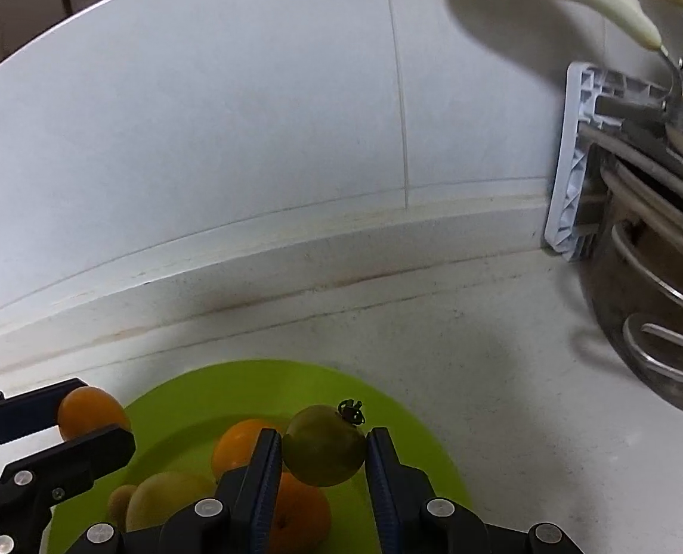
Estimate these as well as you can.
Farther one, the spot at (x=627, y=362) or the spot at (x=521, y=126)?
spot at (x=521, y=126)
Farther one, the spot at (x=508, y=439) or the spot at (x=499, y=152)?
spot at (x=499, y=152)
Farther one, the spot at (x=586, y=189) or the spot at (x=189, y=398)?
spot at (x=586, y=189)
